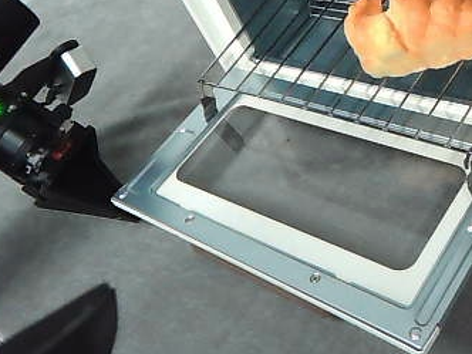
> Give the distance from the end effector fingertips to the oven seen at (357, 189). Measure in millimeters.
The oven seen at (357, 189) is located 377 mm from the end effector's fingertips.
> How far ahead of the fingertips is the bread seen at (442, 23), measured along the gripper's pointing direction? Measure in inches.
Projected onto the approach axis, the distance from the fingertips to the bread seen at (442, 23) comes to 12.1 in.
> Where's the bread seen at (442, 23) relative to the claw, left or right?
To bring the tool in line with the bread seen at (442, 23), nudge it right.
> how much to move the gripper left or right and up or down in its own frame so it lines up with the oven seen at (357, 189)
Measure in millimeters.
The alignment correction needed for the oven seen at (357, 189) in the gripper frame is 37 mm right and 138 mm down.
